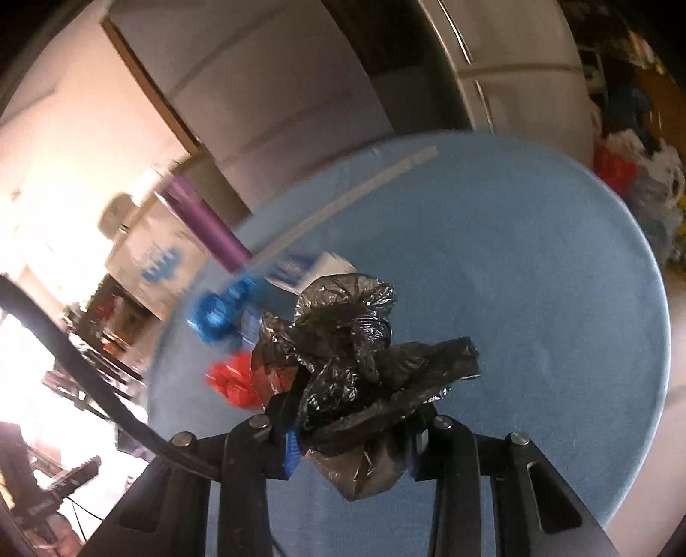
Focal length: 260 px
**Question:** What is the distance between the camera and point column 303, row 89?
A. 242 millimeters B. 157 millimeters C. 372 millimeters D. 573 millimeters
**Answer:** D

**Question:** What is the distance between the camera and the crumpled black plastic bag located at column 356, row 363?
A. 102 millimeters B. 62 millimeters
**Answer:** A

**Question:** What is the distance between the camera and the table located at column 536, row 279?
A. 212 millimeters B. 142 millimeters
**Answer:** A

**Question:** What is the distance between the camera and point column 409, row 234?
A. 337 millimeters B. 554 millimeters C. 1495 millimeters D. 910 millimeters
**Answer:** A

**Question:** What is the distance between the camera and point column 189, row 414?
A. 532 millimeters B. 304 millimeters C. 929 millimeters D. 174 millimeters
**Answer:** B

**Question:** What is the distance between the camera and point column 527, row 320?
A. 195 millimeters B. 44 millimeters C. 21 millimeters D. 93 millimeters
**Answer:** A

